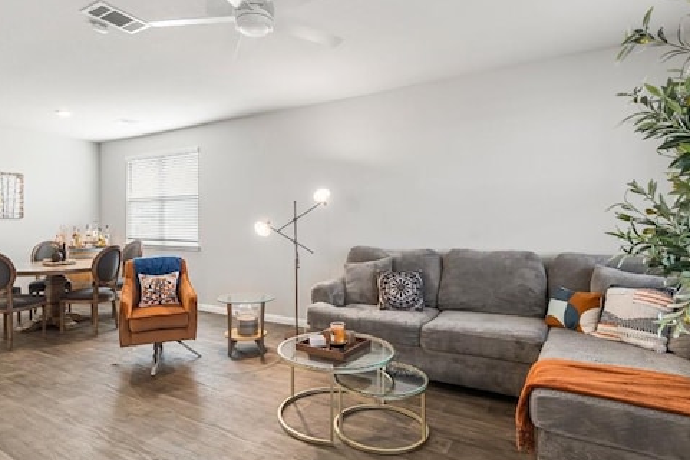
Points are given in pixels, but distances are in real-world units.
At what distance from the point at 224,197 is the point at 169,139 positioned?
4.56 feet

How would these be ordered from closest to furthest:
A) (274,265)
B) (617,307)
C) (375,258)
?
(617,307) < (375,258) < (274,265)

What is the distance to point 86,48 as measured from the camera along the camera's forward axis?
3.09 metres

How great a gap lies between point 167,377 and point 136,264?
42.4 inches

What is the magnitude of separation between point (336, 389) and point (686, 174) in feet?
6.89

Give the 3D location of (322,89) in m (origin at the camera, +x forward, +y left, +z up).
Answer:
(4.26, 0.25, 1.45)

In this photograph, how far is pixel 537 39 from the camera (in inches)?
130

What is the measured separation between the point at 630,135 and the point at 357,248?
246cm

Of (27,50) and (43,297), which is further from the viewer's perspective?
(43,297)

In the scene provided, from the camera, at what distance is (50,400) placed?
2.77 metres

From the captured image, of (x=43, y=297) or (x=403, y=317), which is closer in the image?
(x=403, y=317)

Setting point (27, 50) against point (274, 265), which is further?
point (274, 265)

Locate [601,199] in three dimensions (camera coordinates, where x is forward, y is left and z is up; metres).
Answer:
(3.59, -2.09, 0.25)

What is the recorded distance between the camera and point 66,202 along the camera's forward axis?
6.25 m

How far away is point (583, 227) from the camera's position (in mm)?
3643

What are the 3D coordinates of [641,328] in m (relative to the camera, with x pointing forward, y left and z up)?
(2.76, -1.85, -0.62)

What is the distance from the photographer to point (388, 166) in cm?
438

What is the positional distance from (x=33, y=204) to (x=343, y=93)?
496 centimetres

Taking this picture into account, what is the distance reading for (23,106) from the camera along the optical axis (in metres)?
4.51

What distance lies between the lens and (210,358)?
3692 mm

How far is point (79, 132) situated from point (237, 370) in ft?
15.5

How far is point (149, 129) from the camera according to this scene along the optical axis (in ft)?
18.9

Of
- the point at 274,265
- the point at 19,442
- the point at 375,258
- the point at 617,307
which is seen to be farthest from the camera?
the point at 274,265
